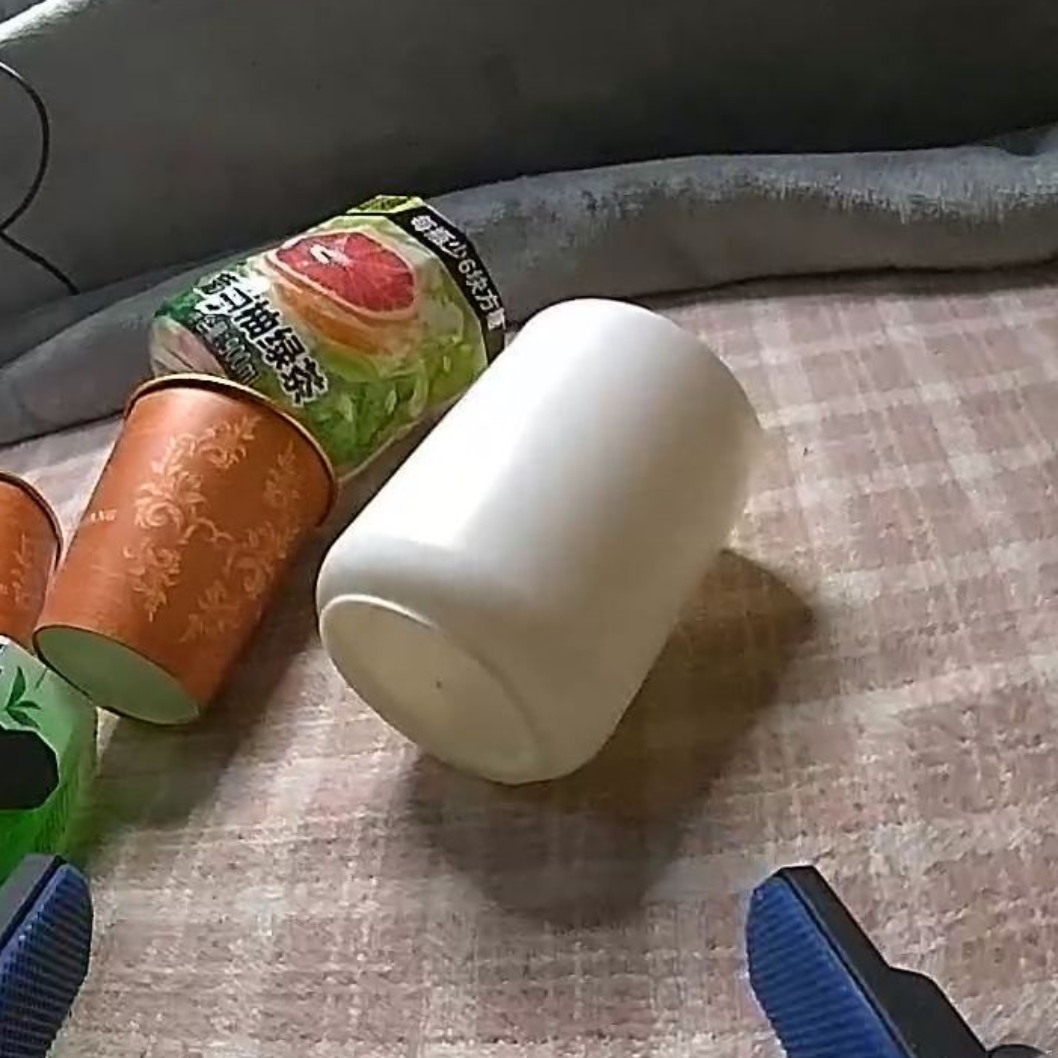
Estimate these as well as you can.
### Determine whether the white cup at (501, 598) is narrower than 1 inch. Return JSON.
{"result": false}

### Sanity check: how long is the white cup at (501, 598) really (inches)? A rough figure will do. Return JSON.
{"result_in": 4}

